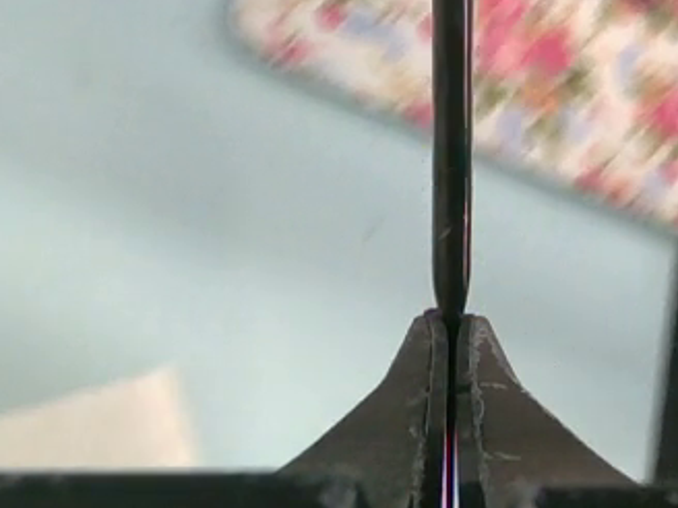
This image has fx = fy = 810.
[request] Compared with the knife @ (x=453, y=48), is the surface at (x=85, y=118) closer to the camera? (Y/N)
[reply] N
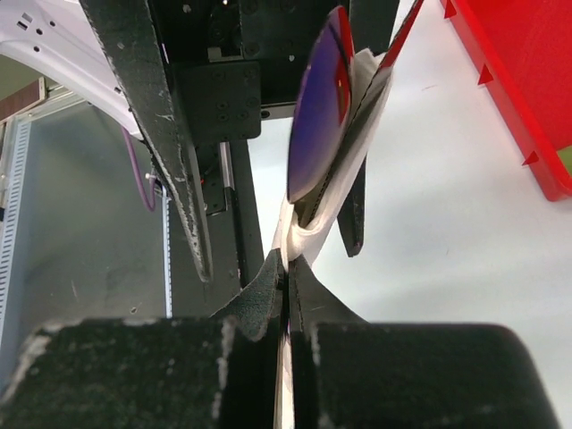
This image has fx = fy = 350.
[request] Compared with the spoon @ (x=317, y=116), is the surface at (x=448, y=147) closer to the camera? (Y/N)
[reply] N
